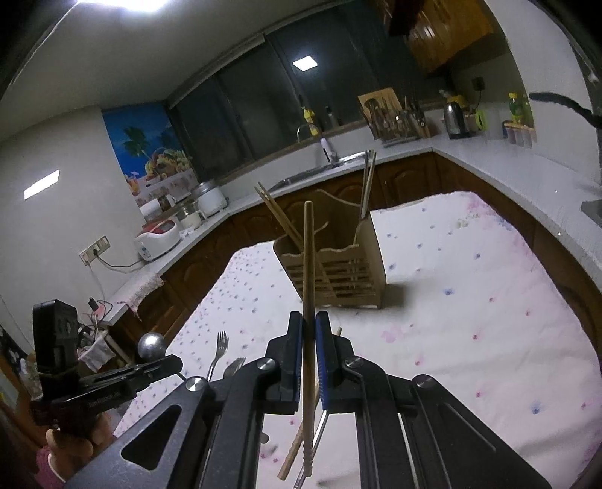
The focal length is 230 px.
If I'm looking through this camera, how far away is the wooden chopstick near (309, 263)? 12.7 cm
Compute the depth of the spot at pixel (321, 198) in camera coordinates. 35.9 cm
Say the depth of the spot at pixel (120, 249). 127.7 cm
Is the spot at pixel (400, 291) less than 16 cm from the camera? True or false? false
Work out which of the spot at pixel (390, 133) and the spot at pixel (275, 283) is closer to the camera. the spot at pixel (275, 283)
Camera-to-spot at pixel (405, 86) range? 138.9 cm
How far is the spot at pixel (454, 87) from where the picture was taken? 123.6 cm
